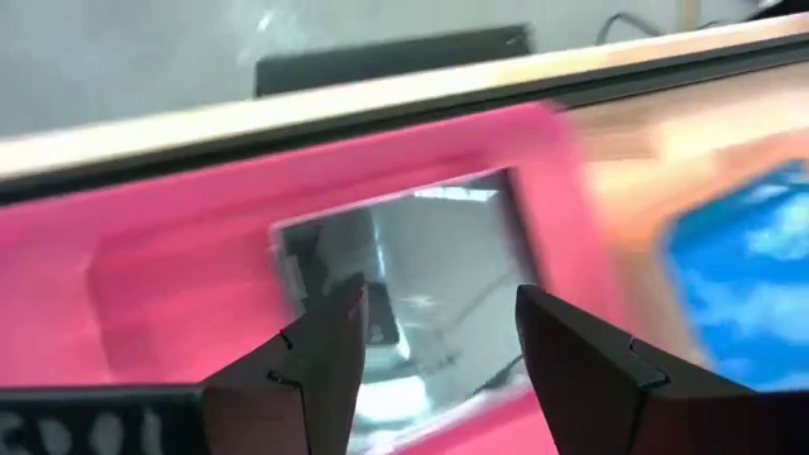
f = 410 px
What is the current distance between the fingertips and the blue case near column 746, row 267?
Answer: 25.4 cm
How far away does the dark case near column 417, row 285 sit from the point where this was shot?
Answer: 23.8 cm
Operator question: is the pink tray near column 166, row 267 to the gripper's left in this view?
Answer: yes
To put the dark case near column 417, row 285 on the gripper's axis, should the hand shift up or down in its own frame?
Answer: down
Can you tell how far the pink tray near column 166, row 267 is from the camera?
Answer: 20.6 cm
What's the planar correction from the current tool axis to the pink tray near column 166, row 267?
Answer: 13.3 cm left, 3.2 cm down
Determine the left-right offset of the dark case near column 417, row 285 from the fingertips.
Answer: 0.5 cm left
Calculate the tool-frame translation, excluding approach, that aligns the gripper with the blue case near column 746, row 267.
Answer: 20.5 cm right, 5.5 cm down
